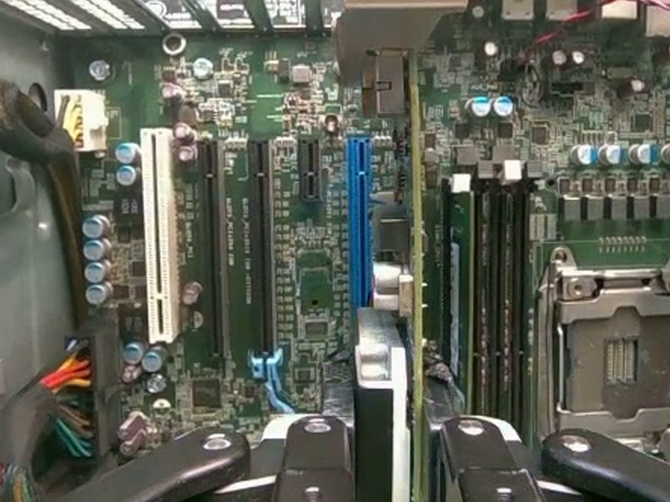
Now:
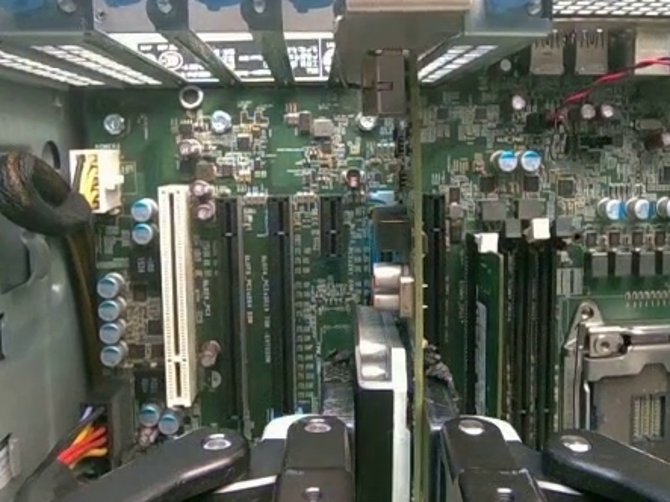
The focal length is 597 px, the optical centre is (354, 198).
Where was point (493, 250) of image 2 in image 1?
[466, 189]
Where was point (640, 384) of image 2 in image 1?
[613, 328]
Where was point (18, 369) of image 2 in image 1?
[4, 294]
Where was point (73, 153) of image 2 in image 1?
[58, 93]
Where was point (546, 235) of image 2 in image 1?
[518, 176]
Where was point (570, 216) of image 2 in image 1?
[544, 163]
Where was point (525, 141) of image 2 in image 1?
[499, 88]
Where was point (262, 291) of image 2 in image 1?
[243, 233]
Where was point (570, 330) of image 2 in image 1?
[544, 274]
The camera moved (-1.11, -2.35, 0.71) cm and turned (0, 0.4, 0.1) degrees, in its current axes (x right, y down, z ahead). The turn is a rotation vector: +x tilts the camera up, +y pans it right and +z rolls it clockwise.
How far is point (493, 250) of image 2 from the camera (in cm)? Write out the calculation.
Match in image 1: (466, 189)
Lens distortion: small
With the camera's turn undone = (466, 189) rotated by (0, -0.4, -0.1) degrees = (462, 189)
Shift in y = 189 - 250 = -61 px
Pixels from centre = 189 - 198 = -9 px
Depth = (focal length * move down - pixels from centre * move ahead) / shift = (597 * (-2.35) - (-9) * 0.71) / (-61) = (-1402.95 - (-6.39)) / (-61) = -1396.56 / (-61) = 22.9 cm
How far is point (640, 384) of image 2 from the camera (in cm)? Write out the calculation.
Match in image 1: (613, 328)
Lens distortion: small
With the camera's turn undone = (613, 328) rotated by (0, -0.4, -0.1) degrees = (608, 327)
Shift in y = 327 - 384 = -57 px
Pixels from centre = 327 - 198 = 129 px
Depth = (focal length * move down - pixels from centre * move ahead) / shift = (597 * (-2.35) - 129 * 0.71) / (-57) = (-1402.95 - 91.59) / (-57) = -1494.54 / (-57) = 26.2 cm
